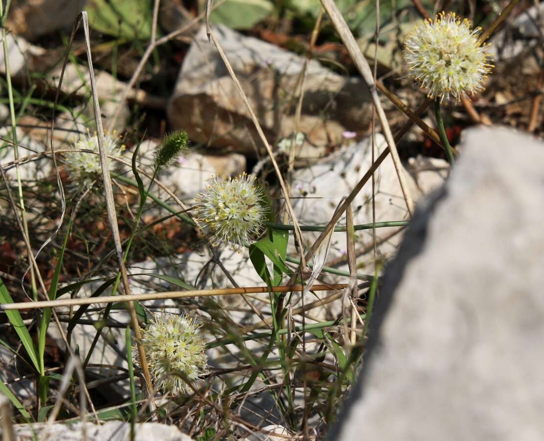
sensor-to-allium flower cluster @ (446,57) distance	33 centimetres
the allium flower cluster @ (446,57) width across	3 centimetres
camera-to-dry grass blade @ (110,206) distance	31 centimetres
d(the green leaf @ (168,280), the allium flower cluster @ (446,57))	15 centimetres
